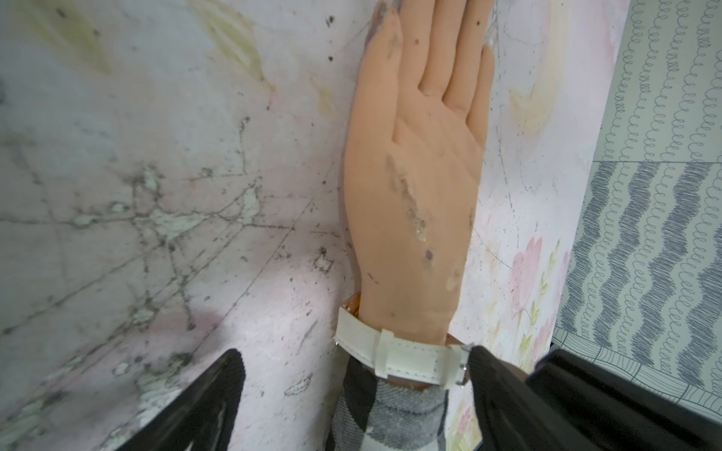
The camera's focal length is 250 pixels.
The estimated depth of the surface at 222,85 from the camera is 8.8 cm.
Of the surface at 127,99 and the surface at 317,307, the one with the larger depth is the surface at 317,307.
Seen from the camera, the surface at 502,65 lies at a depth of 20.3 cm.
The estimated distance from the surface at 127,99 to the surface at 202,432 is 9.7 cm.
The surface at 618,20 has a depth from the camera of 40.5 cm.
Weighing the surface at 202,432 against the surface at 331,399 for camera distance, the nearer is the surface at 202,432.
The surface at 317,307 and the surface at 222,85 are 9.9 cm apart.
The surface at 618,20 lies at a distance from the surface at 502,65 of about 40.9 cm.
